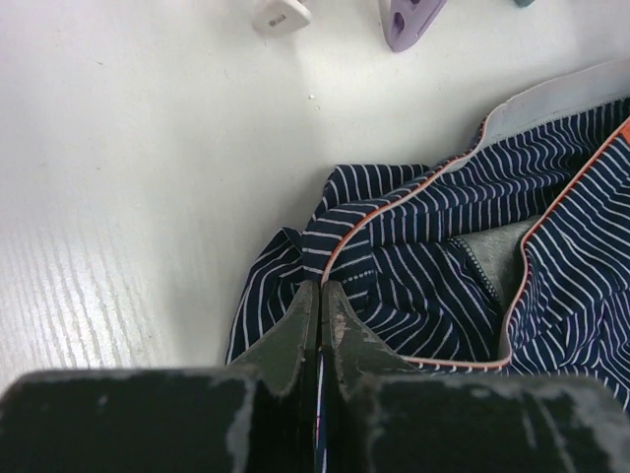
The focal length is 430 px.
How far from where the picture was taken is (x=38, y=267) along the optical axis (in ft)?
0.539

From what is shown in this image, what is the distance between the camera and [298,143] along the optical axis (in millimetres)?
201

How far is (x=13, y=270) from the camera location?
0.530 ft

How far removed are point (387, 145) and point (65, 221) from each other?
0.487ft

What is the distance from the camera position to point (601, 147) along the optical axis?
0.786ft

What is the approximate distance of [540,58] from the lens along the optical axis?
25.5cm

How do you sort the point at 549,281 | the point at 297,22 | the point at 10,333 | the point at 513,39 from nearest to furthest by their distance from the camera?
1. the point at 10,333
2. the point at 297,22
3. the point at 549,281
4. the point at 513,39

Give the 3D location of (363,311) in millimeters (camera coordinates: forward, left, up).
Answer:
(188, -22, -33)

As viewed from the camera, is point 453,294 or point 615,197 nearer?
point 453,294

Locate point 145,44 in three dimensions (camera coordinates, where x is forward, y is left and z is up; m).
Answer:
(0.182, 0.072, 0.081)

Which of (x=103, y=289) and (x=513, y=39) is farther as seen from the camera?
(x=513, y=39)

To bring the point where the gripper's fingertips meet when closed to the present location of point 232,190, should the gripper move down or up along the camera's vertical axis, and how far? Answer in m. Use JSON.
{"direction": "up", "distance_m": 0.039}

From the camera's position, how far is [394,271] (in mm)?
198

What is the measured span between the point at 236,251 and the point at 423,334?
92 mm

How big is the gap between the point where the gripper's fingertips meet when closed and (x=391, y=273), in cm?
5.9

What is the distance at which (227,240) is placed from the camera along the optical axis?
0.187 m

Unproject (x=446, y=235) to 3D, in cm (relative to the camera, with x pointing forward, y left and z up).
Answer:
(21.1, -6.6, 0.1)

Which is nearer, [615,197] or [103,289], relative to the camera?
[103,289]

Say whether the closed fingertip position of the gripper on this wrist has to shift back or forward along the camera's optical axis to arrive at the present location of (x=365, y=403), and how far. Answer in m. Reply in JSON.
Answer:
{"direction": "back", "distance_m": 0.114}

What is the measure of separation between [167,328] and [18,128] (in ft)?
0.316

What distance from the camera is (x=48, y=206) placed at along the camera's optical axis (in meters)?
0.167

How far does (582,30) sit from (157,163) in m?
0.275

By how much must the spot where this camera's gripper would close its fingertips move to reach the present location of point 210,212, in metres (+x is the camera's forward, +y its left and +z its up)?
(0.037, 0.048, 0.029)

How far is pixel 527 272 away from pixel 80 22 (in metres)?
0.232

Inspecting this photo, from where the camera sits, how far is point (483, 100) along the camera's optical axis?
0.782 ft

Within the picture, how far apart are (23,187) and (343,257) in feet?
0.415

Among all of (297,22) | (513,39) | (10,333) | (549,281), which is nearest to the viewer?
(10,333)
